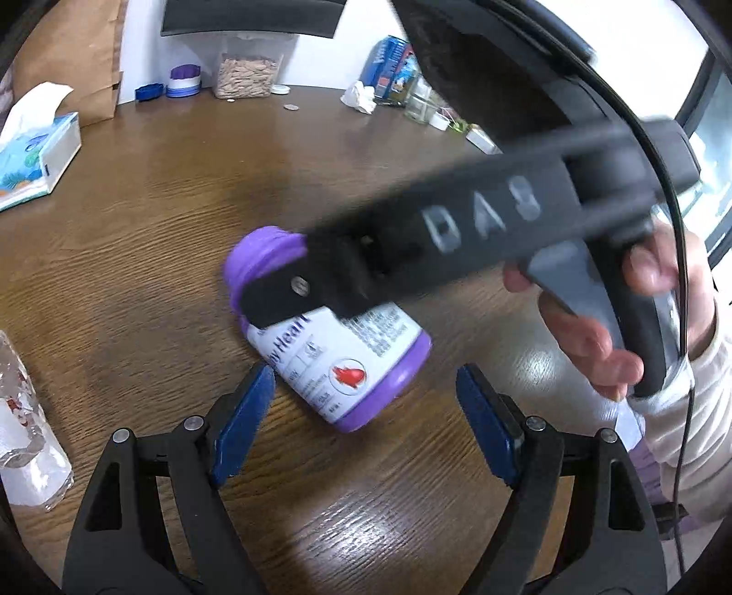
> Would you say the bottle at 339,357 lies more than 26 cm from where the camera is?
nope
> Estimate the distance from the camera to the spot at pixel 489,495.
13.7 cm
> Along the viewing direction, how far away is the spot at pixel 250,503?
9.9 cm
> From this vantage point, how far off is the spot at pixel 498,515?
12.9 cm
